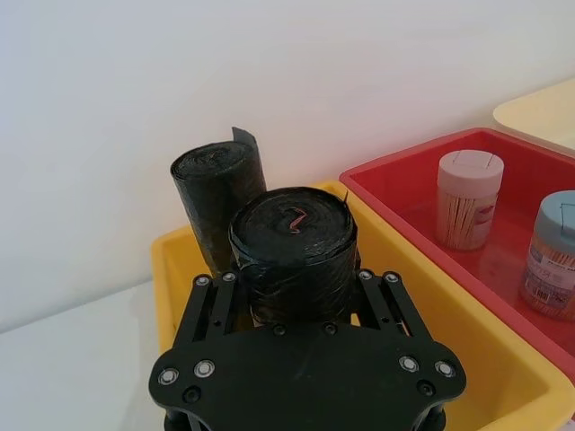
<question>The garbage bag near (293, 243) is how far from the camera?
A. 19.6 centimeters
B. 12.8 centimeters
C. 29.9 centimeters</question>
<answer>B</answer>
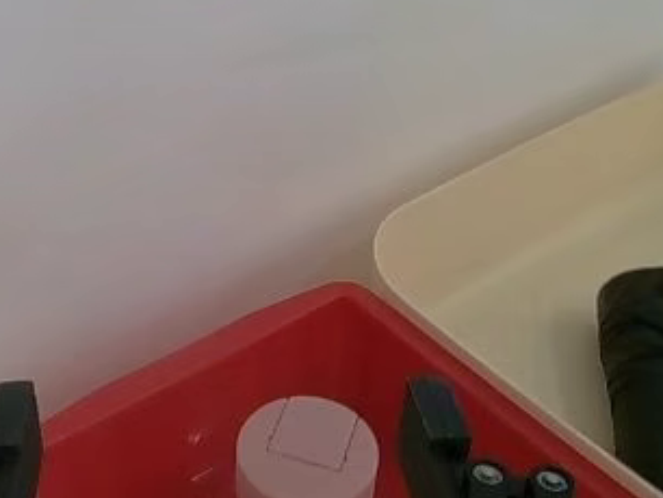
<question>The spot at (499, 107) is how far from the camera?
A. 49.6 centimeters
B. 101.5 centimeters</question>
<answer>A</answer>
